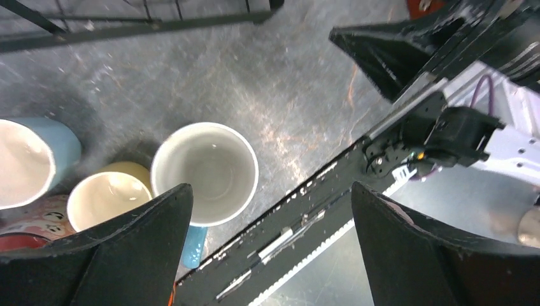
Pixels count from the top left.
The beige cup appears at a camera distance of 37.0 cm.
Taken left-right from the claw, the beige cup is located 21.5 cm left.
